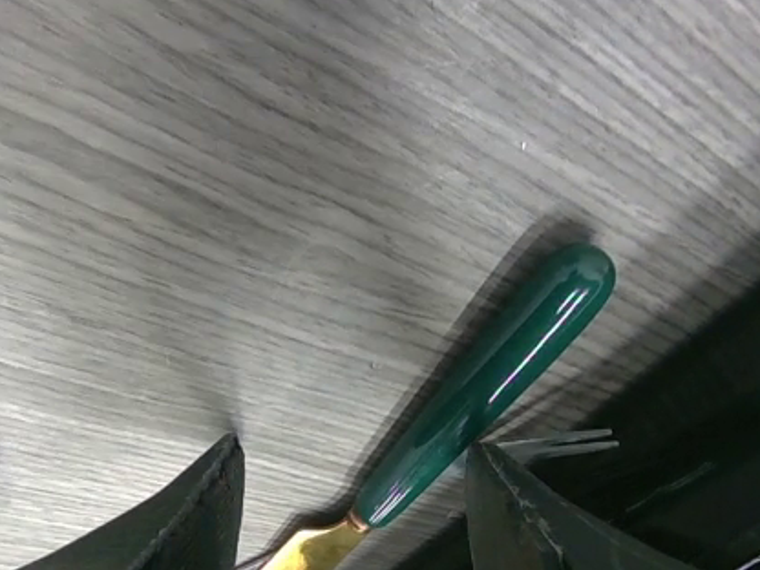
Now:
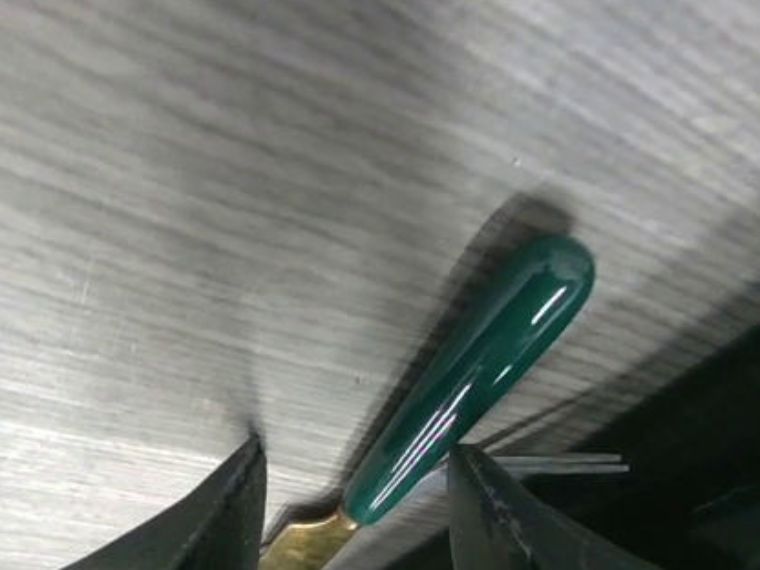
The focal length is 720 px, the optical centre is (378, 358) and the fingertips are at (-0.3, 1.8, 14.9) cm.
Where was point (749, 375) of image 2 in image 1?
[712, 360]
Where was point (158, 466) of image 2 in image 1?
[173, 461]
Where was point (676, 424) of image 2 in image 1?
[649, 411]
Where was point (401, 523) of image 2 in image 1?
[399, 526]
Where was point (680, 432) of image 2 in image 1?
[652, 418]
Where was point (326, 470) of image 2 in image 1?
[336, 466]
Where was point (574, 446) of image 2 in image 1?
[561, 437]
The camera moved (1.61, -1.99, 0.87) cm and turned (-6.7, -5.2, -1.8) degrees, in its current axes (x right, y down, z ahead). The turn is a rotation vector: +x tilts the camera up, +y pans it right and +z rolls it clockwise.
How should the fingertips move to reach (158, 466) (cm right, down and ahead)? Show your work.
Same point in image 1: (173, 461)
Lens distortion: small
Corrected for the turn = (173, 461) rotated by (6.7, 5.2, 1.8) degrees = (242, 370)
Parallax in y = 370 − 466 = -96 px
Pixels from centre = 370 − 358 = 12 px
Depth = (focal length × move down − pixels from centre × move ahead) ÷ parallax = (720 × (-1.99) − 12 × 0.87) ÷ (-96) = (-1432.8 − 10.44) ÷ (-96) = -1443.24 ÷ (-96) = 15.0 cm
Right of the camera = (x − centre x) × depth ÷ focal length = (158 − 378) × 15.0 ÷ 720 = -4.6 cm
Down from the camera = (y − centre y) × depth ÷ focal length = (466 − 358) × 15.0 ÷ 720 = 2.2 cm
From the fingertips = (right, down, depth) − fingertips = (-4.6, 2.2, 15.0) − (-0.3, 1.8, 14.9) = (-4.3, 0.4, 0.1) cm
Is that point where the fingertips would close? maybe
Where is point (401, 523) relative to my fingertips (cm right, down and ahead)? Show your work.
Same point in image 1: (399, 526)
Lens distortion: small
Corrected for the turn = (399, 526) rotated by (6.7, 5.2, 1.8) degrees = (460, 442)
Parallax in y = 442 − 523 = -81 px
Pixels from centre = 442 − 358 = 84 px
Depth = (focal length × move down − pixels from centre × move ahead) ÷ parallax = (720 × (-1.99) − 84 × 0.87) ÷ (-81) = (-1432.8 − 73.08) ÷ (-81) = -1505.88 ÷ (-81) = 18.6 cm
Right of the camera = (x − centre x) × depth ÷ focal length = (401 − 378) × 18.6 ÷ 720 = 0.6 cm
Down from the camera = (y − centre y) × depth ÷ focal length = (523 − 358) × 18.6 ÷ 720 = 4.3 cm
From the fingertips = (right, down, depth) − fingertips = (0.6, 4.3, 18.6) − (-0.3, 1.8, 14.9) = (0.9, 2.5, 3.7) cm
Is that point where the fingertips would close? no
